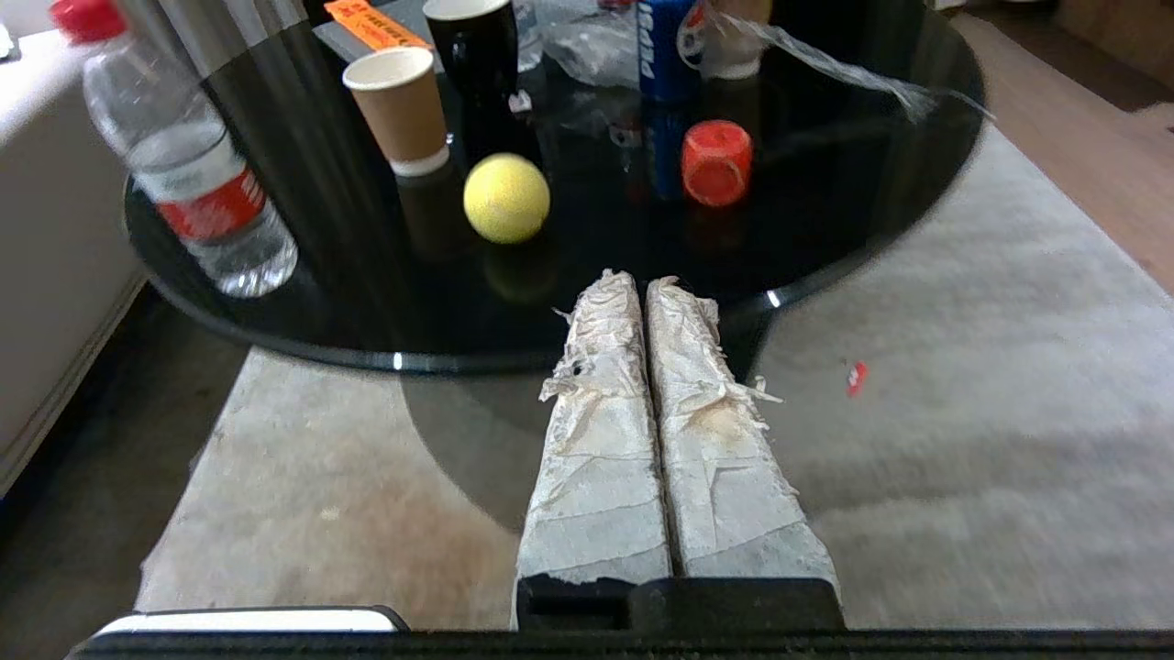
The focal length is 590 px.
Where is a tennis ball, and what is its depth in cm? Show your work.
Position in the image: (507, 193)
Edge pixels: (506, 153), (506, 243)
Apparent size = 243 - 153 = 90 px
True size ≈ 6.7 cm
Distance from the camera = focal length × true size / apparent size = 590 × 6.7 / 90 = 43.9 cm
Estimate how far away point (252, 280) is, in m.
0.454
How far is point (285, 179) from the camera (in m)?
0.585
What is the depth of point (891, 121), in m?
0.538
